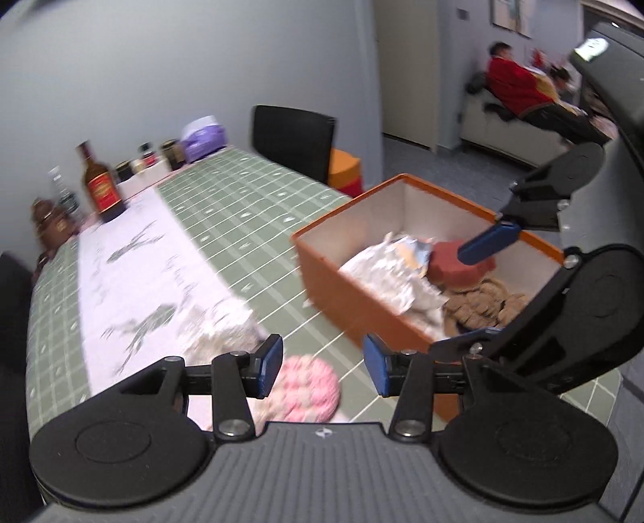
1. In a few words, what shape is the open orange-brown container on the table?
a rectangular box
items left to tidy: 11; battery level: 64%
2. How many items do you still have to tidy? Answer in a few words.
11 items
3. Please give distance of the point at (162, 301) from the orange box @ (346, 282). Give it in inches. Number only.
13.5
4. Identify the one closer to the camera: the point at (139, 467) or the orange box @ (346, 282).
point at (139, 467)
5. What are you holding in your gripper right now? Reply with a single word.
Nothing
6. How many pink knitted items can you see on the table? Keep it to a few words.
one pink item
